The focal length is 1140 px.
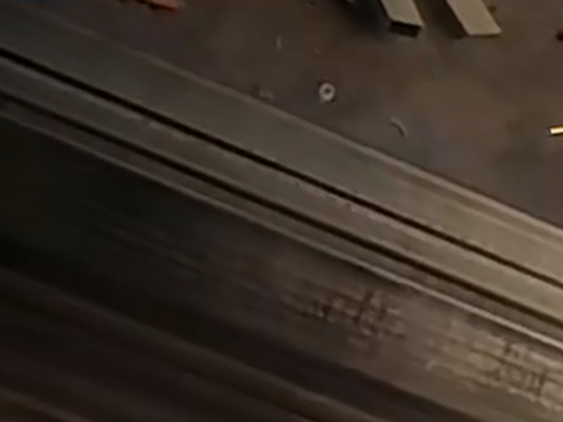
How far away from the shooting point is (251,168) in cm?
22.5

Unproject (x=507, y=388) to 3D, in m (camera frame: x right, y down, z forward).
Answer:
(0.041, 0.032, 0.205)

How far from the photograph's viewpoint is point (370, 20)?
1.004m

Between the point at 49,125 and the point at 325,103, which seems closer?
the point at 49,125

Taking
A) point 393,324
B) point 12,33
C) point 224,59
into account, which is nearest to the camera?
point 393,324

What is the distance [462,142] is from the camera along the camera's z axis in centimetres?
101.9

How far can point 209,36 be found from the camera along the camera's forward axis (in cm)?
98.4

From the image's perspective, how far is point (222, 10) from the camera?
0.993 m

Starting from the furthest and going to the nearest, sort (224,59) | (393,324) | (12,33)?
(224,59) → (12,33) → (393,324)

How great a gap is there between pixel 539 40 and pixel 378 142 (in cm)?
17.3

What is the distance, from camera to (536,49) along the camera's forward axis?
100.9 centimetres

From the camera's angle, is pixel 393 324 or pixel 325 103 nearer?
pixel 393 324

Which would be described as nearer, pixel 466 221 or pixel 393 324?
pixel 393 324

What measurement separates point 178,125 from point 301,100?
764 millimetres

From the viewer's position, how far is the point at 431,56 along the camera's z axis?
3.289 feet

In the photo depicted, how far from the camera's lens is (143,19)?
3.173 ft

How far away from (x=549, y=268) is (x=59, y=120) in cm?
10.2

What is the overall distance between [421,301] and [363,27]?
820 millimetres

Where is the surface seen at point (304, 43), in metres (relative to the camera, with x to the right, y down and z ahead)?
(0.020, -0.146, 0.994)

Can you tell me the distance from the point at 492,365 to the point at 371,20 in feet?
2.708

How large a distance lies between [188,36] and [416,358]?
802 mm

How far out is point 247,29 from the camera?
99.2 cm

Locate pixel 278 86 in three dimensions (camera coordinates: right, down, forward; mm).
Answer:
(-2, -107, 982)
